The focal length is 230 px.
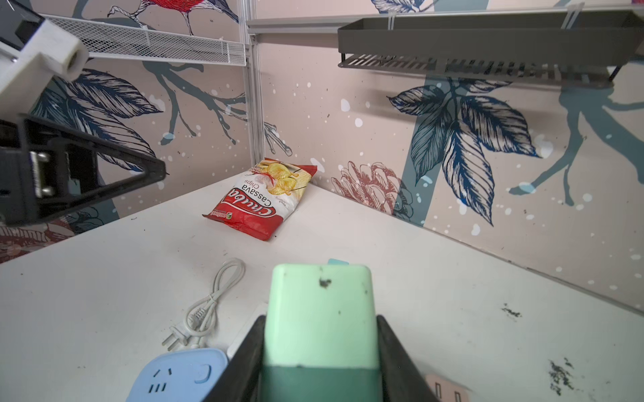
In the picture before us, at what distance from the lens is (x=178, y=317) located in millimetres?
344

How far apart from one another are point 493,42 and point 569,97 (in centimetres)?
22.6

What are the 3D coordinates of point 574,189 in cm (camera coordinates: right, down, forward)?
(48.7, -1.5, 43.2)

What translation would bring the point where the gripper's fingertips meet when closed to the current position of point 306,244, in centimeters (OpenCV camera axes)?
(-3.1, 4.7, 40.7)

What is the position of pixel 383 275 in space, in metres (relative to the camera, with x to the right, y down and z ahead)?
(0.121, 0.142, 0.439)

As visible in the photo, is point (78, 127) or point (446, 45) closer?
point (446, 45)

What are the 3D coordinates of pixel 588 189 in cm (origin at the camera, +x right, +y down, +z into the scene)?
(50.0, -1.5, 42.2)

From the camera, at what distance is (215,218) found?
53.9 centimetres

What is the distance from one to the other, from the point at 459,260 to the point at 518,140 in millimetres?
258

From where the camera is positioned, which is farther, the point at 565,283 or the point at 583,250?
the point at 565,283

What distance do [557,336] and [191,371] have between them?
1.750ft

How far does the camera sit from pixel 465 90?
1.580 ft

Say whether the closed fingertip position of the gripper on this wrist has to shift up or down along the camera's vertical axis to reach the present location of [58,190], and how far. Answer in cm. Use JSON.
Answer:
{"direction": "up", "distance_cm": 5.5}

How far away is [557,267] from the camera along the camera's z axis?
48.2 centimetres

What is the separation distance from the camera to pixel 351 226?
0.567m

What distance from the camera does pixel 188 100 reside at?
650 mm

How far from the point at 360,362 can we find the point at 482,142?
564 millimetres

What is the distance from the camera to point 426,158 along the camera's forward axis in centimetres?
56.9

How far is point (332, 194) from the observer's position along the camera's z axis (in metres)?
0.698

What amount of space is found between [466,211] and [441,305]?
0.856 feet

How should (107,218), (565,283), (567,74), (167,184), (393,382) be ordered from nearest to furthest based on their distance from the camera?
(393,382) < (567,74) < (565,283) < (107,218) < (167,184)

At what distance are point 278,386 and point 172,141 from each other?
2.428 feet

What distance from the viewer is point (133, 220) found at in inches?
20.89

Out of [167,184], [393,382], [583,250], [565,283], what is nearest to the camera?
[393,382]

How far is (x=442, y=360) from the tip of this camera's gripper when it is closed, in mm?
324

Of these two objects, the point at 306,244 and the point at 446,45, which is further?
the point at 306,244

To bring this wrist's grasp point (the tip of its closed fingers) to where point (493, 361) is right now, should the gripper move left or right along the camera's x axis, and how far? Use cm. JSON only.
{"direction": "right", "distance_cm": 24.6}
